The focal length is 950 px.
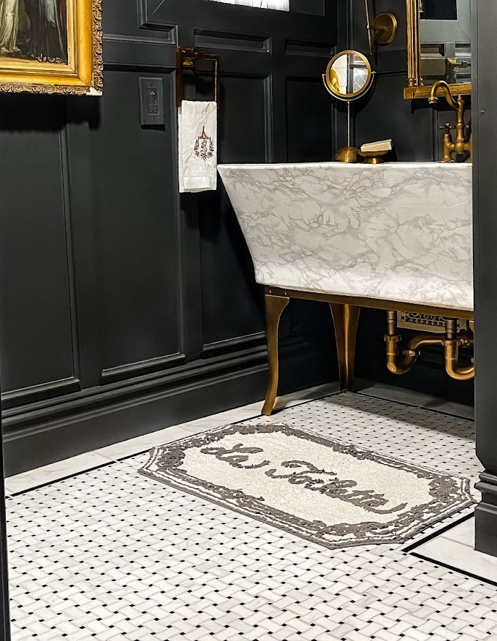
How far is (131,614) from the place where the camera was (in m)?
2.25

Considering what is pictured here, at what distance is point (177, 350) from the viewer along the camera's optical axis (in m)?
3.70

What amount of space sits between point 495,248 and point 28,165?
164 cm

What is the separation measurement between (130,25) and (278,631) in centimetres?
220

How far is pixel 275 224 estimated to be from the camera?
345 cm

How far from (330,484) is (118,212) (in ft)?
4.11

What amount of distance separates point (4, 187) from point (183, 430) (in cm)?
113

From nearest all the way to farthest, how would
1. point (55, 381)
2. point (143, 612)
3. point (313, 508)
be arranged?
point (143, 612) → point (313, 508) → point (55, 381)

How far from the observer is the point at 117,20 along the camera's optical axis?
335 centimetres

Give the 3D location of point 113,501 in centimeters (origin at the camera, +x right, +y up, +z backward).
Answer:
(-41, -54, -294)

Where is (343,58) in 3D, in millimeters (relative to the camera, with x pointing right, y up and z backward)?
(409, 1133, -4040)

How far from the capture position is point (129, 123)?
345 cm

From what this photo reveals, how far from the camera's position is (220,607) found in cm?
227

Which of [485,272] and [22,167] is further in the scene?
[22,167]

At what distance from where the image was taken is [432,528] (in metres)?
2.66

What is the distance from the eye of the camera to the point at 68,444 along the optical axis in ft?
11.1

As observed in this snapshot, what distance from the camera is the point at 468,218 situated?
284 centimetres

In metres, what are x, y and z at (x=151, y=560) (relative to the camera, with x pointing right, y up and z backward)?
(-0.25, -0.62, -2.52)

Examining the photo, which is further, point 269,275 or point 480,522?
point 269,275

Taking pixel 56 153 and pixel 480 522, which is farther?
pixel 56 153

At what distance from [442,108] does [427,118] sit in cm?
8

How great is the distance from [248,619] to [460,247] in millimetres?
1318

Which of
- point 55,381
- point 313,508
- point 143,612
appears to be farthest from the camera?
point 55,381
